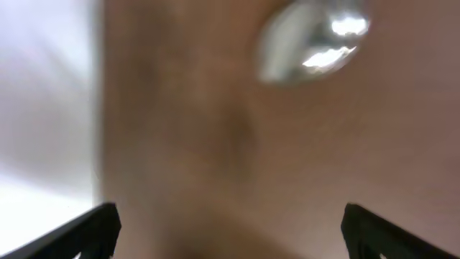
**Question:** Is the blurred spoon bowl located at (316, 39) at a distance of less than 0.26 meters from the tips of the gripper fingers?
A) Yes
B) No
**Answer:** A

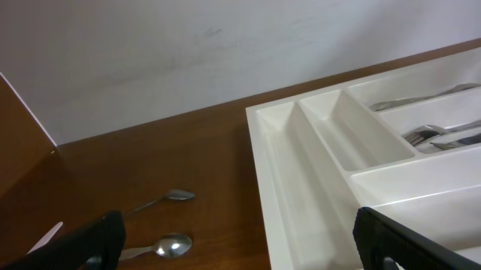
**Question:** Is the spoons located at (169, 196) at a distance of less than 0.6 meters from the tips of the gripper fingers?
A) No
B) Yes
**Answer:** B

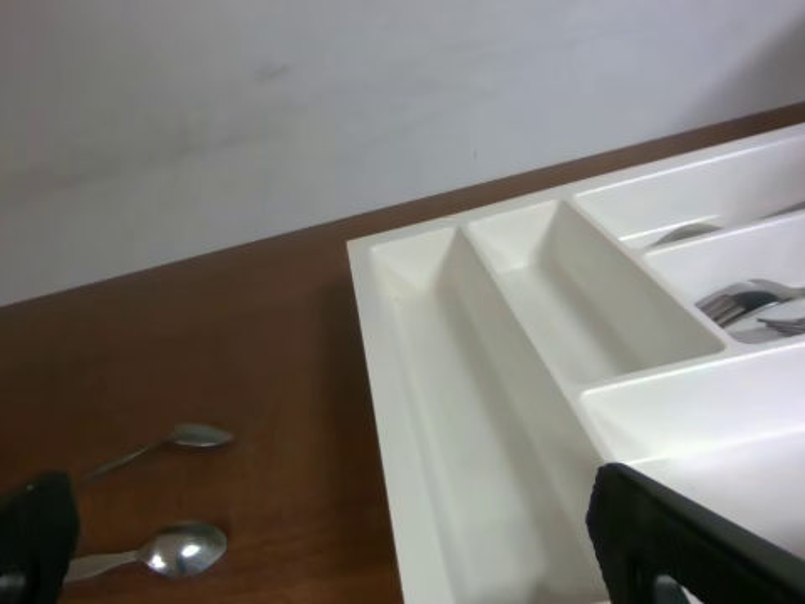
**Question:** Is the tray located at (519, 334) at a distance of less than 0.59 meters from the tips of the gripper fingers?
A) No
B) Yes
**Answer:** B

